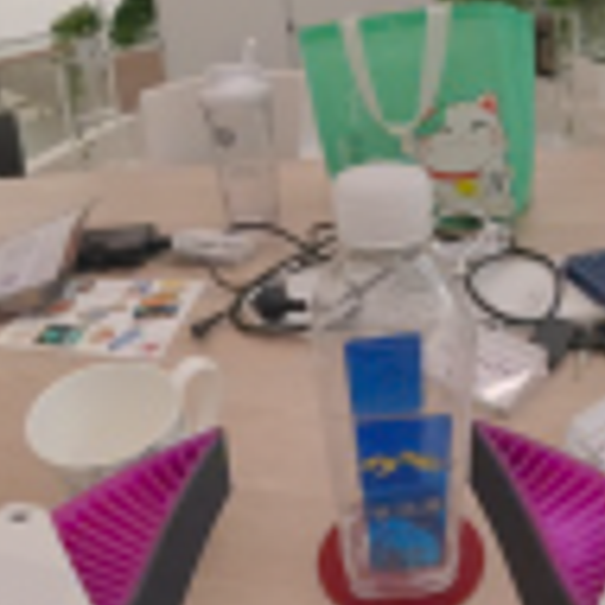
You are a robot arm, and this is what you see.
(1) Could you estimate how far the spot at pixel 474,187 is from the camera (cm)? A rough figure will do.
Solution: 60 cm
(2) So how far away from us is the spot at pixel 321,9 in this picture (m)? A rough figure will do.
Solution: 2.63 m
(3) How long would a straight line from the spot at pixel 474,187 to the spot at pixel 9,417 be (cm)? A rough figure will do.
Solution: 54 cm
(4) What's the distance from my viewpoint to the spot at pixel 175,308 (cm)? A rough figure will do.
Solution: 56 cm
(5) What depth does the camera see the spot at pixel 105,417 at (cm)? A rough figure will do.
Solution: 30 cm
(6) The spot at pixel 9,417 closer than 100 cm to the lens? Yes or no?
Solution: yes
